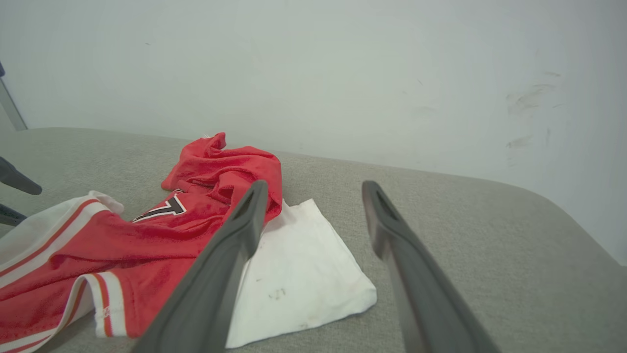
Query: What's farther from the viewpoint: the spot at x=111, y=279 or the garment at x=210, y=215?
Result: The garment at x=210, y=215.
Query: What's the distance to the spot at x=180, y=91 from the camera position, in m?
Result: Roughly 0.597 m.
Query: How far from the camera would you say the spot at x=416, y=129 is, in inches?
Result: Roughly 21.0 in.
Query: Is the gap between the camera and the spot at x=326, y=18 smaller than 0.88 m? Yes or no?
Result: Yes.
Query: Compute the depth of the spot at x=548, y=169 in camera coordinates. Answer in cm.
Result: Roughly 51.6 cm.
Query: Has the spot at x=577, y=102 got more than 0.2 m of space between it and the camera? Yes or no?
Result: Yes.
